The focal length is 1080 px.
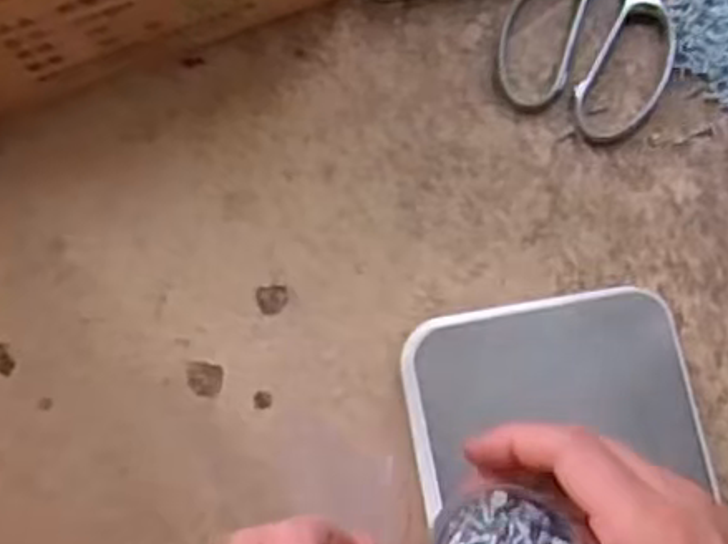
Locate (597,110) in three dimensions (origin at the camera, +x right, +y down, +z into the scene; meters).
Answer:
(0.133, -0.092, 0.608)

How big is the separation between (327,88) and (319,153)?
3.8 cm

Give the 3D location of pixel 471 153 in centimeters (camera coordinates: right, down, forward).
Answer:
(6.1, -6.7, 60.3)

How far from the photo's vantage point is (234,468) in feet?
1.878

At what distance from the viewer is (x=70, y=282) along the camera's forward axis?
1.936 ft

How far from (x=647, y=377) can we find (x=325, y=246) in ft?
0.598

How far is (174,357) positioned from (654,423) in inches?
9.83

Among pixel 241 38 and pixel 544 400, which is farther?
pixel 241 38

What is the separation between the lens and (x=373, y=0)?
0.619 m

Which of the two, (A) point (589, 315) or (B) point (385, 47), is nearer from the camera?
(A) point (589, 315)

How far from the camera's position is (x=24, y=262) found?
1.943 feet

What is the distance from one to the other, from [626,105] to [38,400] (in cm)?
36.0

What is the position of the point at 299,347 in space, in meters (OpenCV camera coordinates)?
(-0.034, 0.040, 0.582)

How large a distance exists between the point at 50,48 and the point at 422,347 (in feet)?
0.776

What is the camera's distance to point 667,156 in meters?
0.606

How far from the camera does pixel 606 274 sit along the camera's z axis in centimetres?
59.3

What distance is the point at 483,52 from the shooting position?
0.616 metres

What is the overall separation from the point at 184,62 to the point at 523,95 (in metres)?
0.193

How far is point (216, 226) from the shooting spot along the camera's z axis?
59.4 centimetres

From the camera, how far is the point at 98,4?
509mm

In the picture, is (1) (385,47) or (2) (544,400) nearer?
(2) (544,400)
